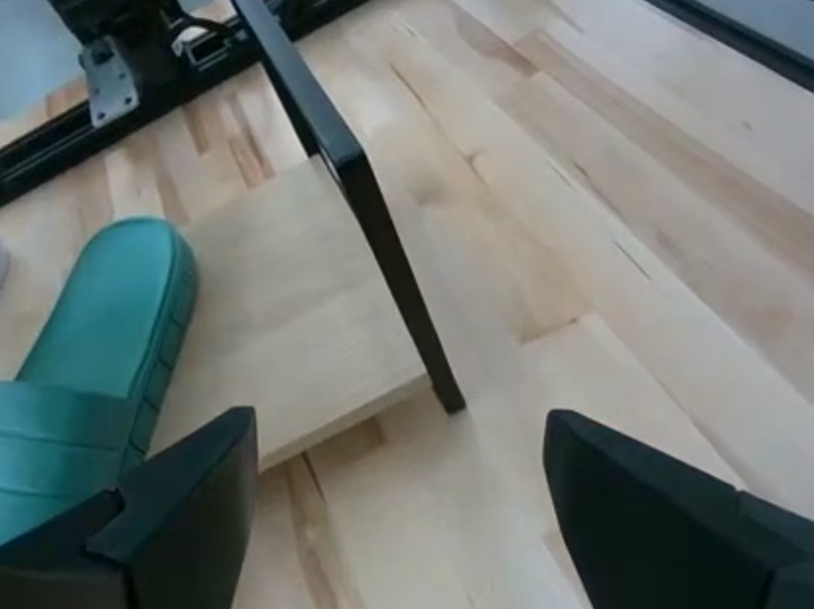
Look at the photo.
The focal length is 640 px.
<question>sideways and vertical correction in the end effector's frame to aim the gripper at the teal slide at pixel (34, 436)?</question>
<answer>left: 163 mm; down: 102 mm</answer>
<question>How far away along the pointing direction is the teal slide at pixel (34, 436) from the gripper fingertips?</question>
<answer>177 mm</answer>
